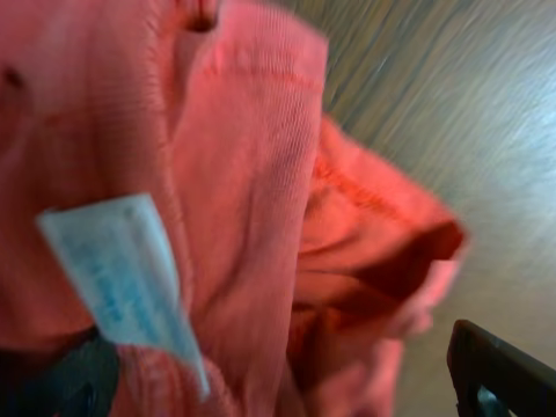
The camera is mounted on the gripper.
<question>How far is the spot at pixel [239, 95] from me, looking through this camera? (Unit: inches)</question>
<answer>4.8 inches</answer>
<question>How much is the distance from the spot at pixel [107, 371] to the spot at pixel [356, 35]? (Unit: inches)</question>
<answer>5.2 inches</answer>
<question>depth of the spot at pixel [107, 371]
(Unit: inches)</question>
<answer>3.6 inches</answer>
<question>Depth of the spot at pixel [356, 35] from the viewer? (Unit: inches)</question>
<answer>5.4 inches</answer>
<question>I'm wondering how far the spot at pixel [239, 95] is from the spot at pixel [396, 115]. (Unit: inches)</question>
<answer>2.3 inches</answer>
